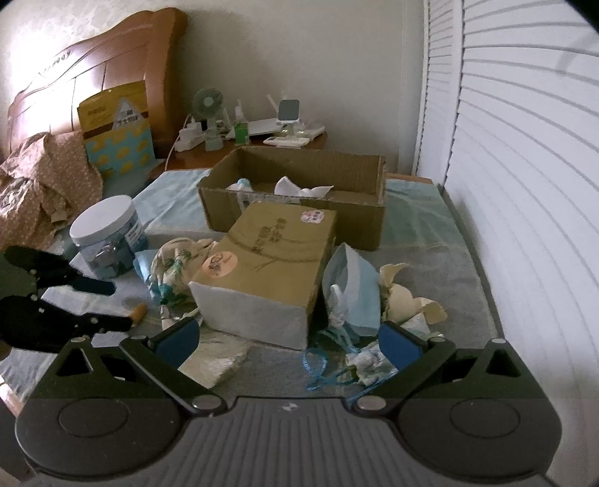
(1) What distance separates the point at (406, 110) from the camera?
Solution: Approx. 797 mm
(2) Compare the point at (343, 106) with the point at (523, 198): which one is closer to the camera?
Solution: The point at (523, 198)
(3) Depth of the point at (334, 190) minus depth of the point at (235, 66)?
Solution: Approx. -420 mm
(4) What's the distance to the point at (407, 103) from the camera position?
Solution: Approx. 781 mm
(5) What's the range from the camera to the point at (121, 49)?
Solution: Approx. 720 mm
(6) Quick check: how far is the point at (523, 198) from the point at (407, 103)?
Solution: Approx. 761 mm
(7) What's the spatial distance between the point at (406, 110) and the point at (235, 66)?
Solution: Approx. 629 mm
